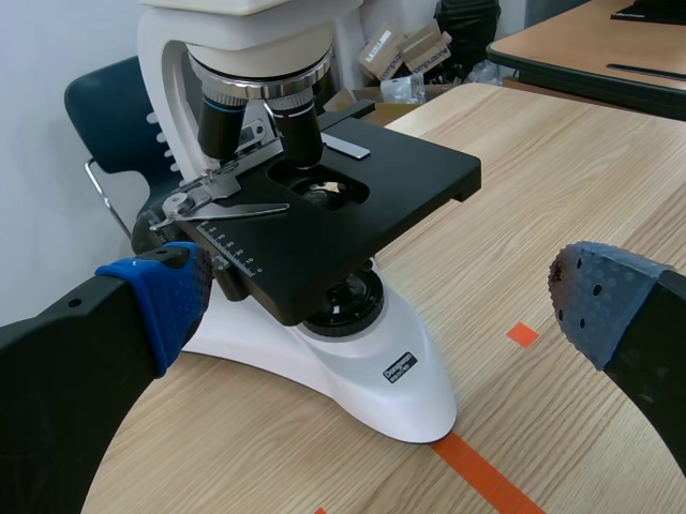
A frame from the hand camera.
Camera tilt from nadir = 49°
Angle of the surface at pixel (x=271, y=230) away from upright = 89°
